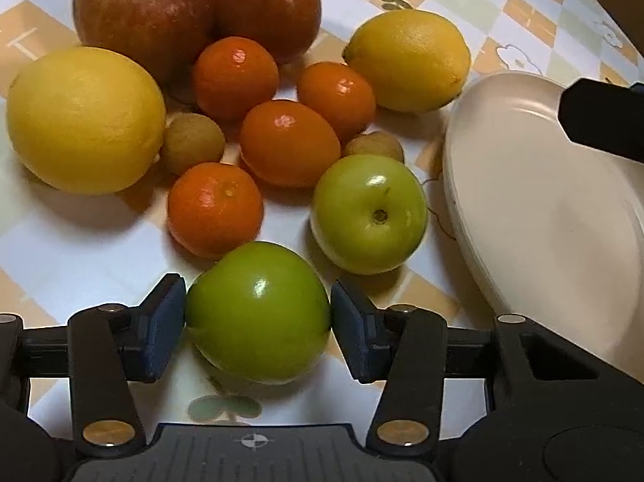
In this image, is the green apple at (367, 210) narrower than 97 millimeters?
yep
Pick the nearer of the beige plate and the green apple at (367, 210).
the green apple
